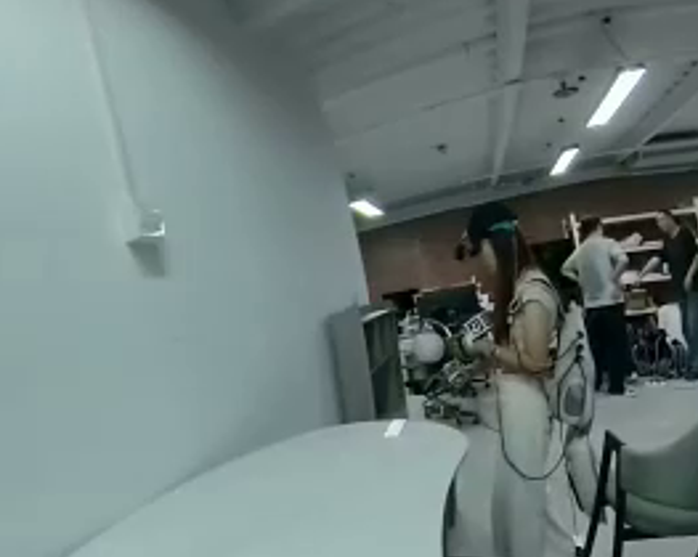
### Looking at this photo, would you say the spot at (x=163, y=237) is nearer to the camera than the spot at (x=147, y=372)?
No.

### Looking at this photo, would you say the spot at (x=333, y=51) is nearer to the camera than the spot at (x=218, y=553)?
No.

### Looking at this photo, would you say the spot at (x=173, y=147) is nearer to the camera than the spot at (x=343, y=83)?
Yes.

### How far is the spot at (x=41, y=555) from where the picture was taken (mm)?
383

